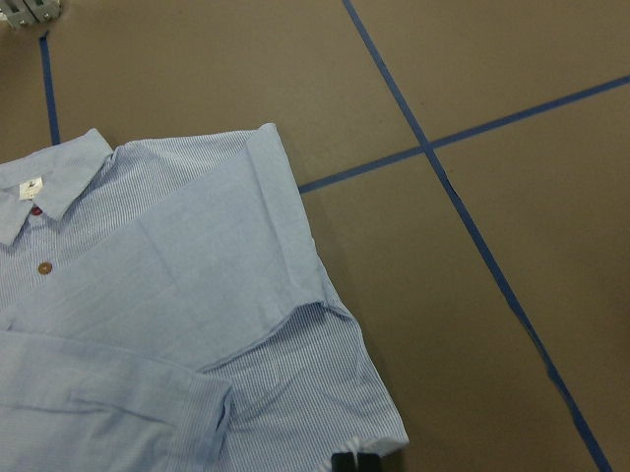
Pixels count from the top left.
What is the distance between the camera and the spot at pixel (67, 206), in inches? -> It's roughly 19.0 inches from the lens.
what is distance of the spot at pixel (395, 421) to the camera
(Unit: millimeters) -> 386 millimeters or so.
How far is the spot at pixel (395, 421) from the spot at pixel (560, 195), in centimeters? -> Roughly 28.5 centimeters.
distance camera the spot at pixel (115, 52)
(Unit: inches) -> About 23.1 inches from the camera.
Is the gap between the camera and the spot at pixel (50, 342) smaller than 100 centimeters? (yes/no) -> yes
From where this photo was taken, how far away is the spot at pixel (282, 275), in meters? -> Somewhere near 0.448 meters.
